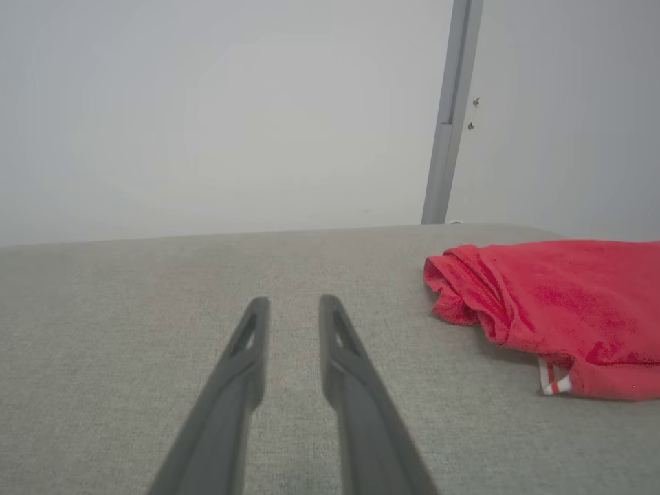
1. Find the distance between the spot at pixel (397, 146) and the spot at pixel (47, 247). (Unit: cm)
about 56 cm
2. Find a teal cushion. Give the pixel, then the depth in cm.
No teal cushion in view, so I can't say.
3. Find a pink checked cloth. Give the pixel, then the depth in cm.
This image doesn't seem to have a pink checked cloth in it.
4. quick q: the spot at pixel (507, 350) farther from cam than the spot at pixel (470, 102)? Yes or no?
no
